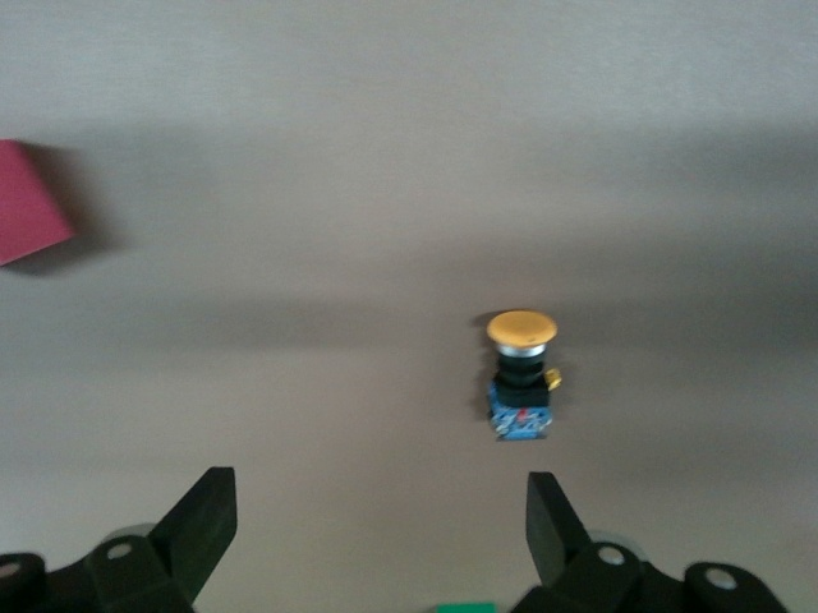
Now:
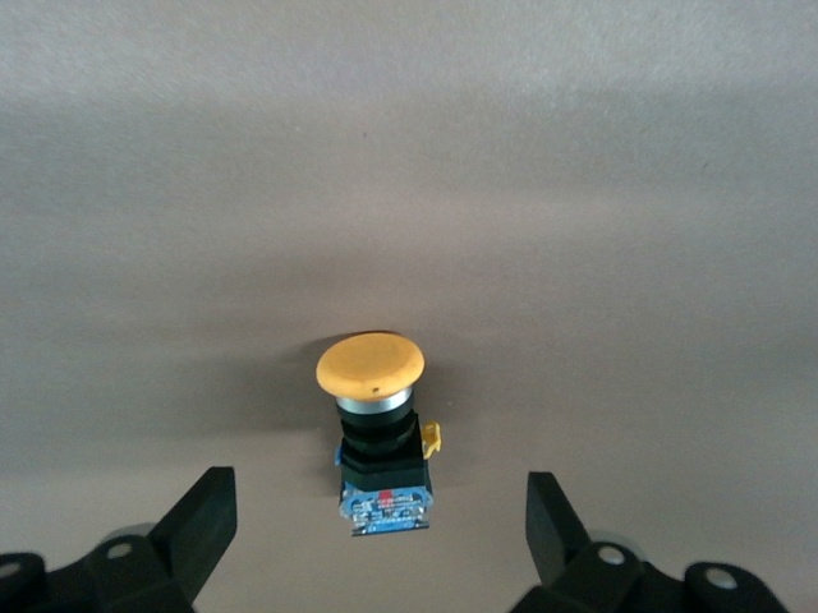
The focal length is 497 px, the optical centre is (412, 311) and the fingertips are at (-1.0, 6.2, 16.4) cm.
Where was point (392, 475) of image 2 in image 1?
[528, 399]
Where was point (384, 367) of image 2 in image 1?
[530, 330]
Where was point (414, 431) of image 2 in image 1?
[542, 374]
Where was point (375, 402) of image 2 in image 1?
[522, 350]
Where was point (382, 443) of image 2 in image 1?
[524, 377]
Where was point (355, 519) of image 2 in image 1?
[500, 428]
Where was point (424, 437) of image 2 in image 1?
[547, 378]
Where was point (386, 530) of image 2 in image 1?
[518, 438]
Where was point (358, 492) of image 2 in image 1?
[505, 409]
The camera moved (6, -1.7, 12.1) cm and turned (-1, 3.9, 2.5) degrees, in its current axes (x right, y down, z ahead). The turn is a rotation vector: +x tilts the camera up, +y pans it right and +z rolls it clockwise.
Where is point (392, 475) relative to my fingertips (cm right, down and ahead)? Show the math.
Same point in image 1: (528, 399)
Lens distortion: small
Corrected for the turn = (528, 399) rotated by (1, -3.9, -2.5) degrees = (496, 385)
Disparity in x = 496 - 392 = 104 px
Pixels from centre = 496 - 412 = 84 px
Depth = (focal length * move right - pixels from centre * move ahead) / disparity = (497 * 6 - 84 * 12.1) / 104 = (2982 - 1016.4) / 104 = 1965.6 / 104 = 18.9 cm
Right of the camera = (x - centre x) * depth / focal length = (392 - 412) * 18.9 / 497 = -0.8 cm
Down from the camera = (y - centre y) * depth / focal length = (475 - 311) * 18.9 / 497 = 6.2 cm
From the fingertips = (right, down, depth) - fingertips = (-0.8, 6.2, 18.9) - (-1.0, 6.2, 16.4) = (0.2, 0.0, 2.5) cm
Between the fingers? no
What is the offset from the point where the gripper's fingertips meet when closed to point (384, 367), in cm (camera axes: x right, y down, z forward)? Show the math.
Same point in image 1: (530, 330)
Lens distortion: small
Corrected for the turn = (530, 330) rotated by (1, -3.9, -2.5) degrees = (495, 317)
Disparity in x = 495 - 384 = 111 px
Pixels from centre = 495 - 412 = 83 px
Depth = (focal length * move right - pixels from centre * move ahead) / disparity = (497 * 6 - 83 * 12.1) / 111 = (2982 - 1004.3) / 111 = 1977.7 / 111 = 17.8 cm
Right of the camera = (x - centre x) * depth / focal length = (384 - 412) * 17.8 / 497 = -1.0 cm
Down from the camera = (y - centre y) * depth / focal length = (367 - 311) * 17.8 / 497 = 2.0 cm
From the fingertips = (right, down, depth) - fingertips = (-1.0, 2.0, 17.8) - (-1.0, 6.2, 16.4) = (0.0, -4.2, 1.4) cm
Between the fingers? no
